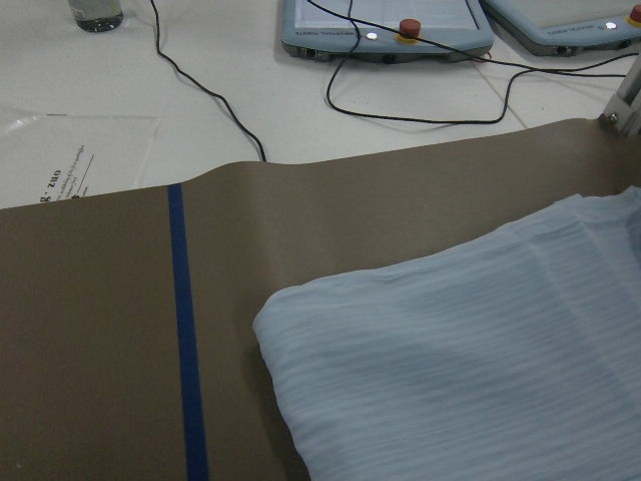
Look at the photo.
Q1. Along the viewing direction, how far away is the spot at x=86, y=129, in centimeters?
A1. Depth: 54.8 cm.

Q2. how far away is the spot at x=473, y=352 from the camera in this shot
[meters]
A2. Close to 0.269 m.

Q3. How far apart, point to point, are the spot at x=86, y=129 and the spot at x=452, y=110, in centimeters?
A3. That's roughly 44.8 cm.

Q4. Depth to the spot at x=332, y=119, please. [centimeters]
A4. Estimated at 57.6 cm.

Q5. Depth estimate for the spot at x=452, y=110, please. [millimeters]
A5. About 596 mm from the camera.

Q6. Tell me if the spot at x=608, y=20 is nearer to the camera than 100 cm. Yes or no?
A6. Yes

